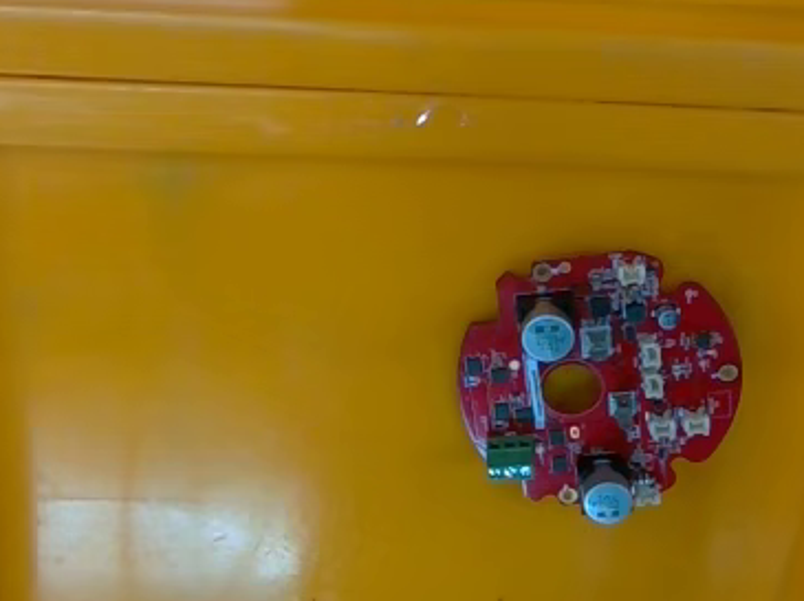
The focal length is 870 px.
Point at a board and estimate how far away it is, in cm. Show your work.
Location: (595, 388)
Opposite edges: (481, 322), (721, 442)
Apparent span = sqrt((721 - 481)^2 + (442 - 322)^2) = 268 px
Real span: about 9.0 cm
Distance = focal length * real span / apparent span = 870 * 9.0 / 268 = 29.2 cm
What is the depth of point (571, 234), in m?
0.273
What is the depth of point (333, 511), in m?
0.304
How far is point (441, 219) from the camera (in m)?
0.269
